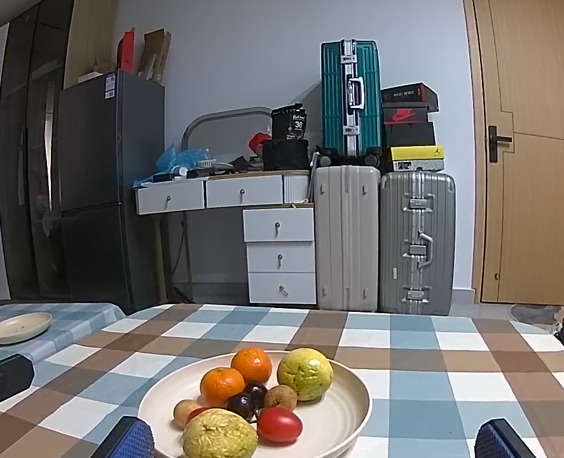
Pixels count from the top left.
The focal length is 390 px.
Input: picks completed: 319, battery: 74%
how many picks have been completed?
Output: 319 picks
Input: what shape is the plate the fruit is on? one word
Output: round
Input: Out of point (239, 372) and point (367, 7), which is closer in? Reply in plain English.
Output: Point (239, 372), it seems.
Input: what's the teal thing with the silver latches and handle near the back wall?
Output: a suitcase
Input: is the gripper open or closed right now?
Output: the gripper is open.
